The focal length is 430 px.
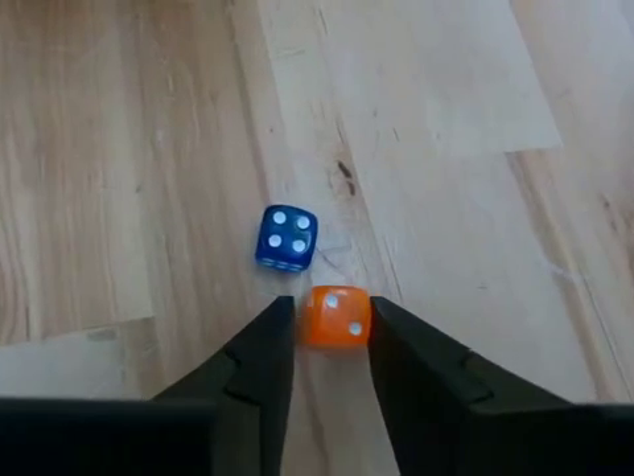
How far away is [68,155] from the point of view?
0.366 ft

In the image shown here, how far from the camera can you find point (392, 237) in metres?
0.122

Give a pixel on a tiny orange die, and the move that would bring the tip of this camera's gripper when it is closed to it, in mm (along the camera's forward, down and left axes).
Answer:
(337, 317), offset (-6, 0, -1)

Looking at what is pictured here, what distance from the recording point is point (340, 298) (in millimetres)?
105

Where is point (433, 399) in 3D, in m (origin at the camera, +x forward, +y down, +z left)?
(0.068, 0.025, -0.018)

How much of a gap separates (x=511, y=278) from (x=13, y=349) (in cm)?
13.2

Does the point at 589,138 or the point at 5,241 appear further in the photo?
the point at 589,138

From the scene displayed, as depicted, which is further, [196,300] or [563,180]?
[563,180]

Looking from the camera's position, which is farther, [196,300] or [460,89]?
[460,89]

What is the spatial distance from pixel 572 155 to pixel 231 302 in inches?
4.56

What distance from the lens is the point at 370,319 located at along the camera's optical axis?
4.05 inches

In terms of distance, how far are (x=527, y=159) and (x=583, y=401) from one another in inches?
2.81

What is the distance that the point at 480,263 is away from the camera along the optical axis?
0.125 metres

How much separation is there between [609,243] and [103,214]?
0.482ft

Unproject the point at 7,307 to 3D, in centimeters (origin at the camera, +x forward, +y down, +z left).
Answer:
(9.9, 1.7, 7.5)

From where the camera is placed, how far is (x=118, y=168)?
0.371ft

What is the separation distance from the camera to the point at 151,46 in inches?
4.89

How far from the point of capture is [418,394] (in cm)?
7.4
